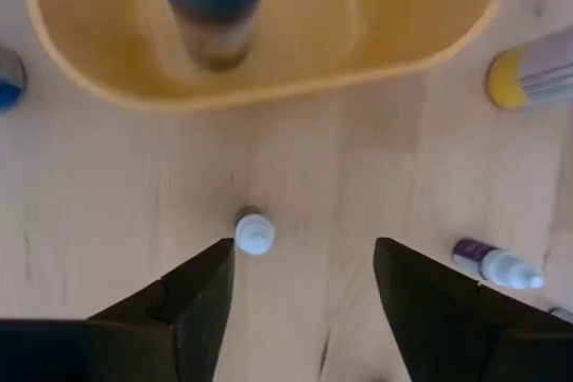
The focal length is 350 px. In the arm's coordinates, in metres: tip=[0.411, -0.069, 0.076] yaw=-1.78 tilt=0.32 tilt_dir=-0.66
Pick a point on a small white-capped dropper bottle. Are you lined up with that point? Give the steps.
Small white-capped dropper bottle: pixel (253, 233)
Where the gripper would land: (274, 233)
Error right in the picture ≈ -0.010 m
Error up in the picture ≈ 0.001 m
Picture right, in the arm's axes = (cos(yaw), sin(yaw)) = (cos(-1.78), sin(-1.78)) = (-0.208, -0.978)
Picture up, in the arm's axes = (-sin(yaw), cos(yaw)) = (0.978, -0.208)
Move = error right × picture right + error up × picture up = -0.010 × (-0.208, -0.978) + 0.001 × (0.978, -0.208) = (0.003, 0.010) m
Goal = tip + move = (0.411, -0.069) + (0.003, 0.010) = (0.414, -0.059) m
Length of the move = √(0.003² + 0.010²) = 0.010 m
Lined up (within 0.02 m)? 0.010 < 0.02, so yes
